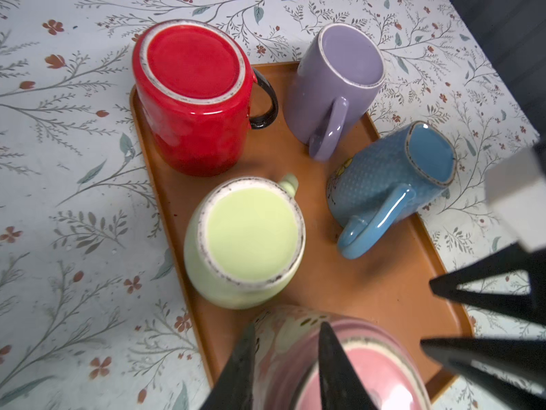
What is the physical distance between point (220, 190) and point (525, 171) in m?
0.14

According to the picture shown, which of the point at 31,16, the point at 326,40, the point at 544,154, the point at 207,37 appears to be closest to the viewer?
the point at 544,154

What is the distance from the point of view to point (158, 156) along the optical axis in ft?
0.74

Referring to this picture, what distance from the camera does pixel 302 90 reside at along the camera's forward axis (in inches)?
9.19

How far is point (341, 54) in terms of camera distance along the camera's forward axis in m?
0.21

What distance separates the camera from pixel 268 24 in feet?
1.06

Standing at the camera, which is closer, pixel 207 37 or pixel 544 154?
pixel 544 154

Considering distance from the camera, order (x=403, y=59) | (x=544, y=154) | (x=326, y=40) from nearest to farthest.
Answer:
1. (x=544, y=154)
2. (x=326, y=40)
3. (x=403, y=59)

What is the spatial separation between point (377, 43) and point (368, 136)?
0.615ft

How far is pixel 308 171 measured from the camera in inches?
10.37

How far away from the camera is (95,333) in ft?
0.59

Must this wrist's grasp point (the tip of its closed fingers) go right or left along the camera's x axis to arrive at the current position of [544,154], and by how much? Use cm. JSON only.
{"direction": "right", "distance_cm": 10.1}

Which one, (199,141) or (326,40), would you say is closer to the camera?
(199,141)

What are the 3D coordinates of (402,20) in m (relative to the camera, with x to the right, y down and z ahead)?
(0.243, -0.321, 0.414)

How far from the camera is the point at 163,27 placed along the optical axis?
0.17m

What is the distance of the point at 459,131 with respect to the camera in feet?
1.19

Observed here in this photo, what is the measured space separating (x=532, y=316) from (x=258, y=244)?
192 mm

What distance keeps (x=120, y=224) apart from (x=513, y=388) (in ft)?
0.95

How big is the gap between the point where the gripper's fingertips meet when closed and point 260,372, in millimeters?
45

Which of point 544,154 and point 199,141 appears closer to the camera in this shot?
point 544,154

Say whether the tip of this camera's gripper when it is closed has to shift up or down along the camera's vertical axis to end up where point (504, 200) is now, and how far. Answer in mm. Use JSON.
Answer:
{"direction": "up", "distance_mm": 53}

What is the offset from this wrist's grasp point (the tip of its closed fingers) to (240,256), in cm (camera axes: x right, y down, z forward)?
(-2.1, -2.7, 2.5)

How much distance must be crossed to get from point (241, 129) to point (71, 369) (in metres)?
0.20

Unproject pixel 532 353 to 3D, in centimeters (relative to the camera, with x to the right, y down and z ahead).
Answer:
(12.3, 6.6, 10.1)

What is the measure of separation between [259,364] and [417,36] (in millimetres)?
547

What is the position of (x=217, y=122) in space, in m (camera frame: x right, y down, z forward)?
(-0.039, -0.055, 0.167)

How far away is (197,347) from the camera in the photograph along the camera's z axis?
0.630 feet
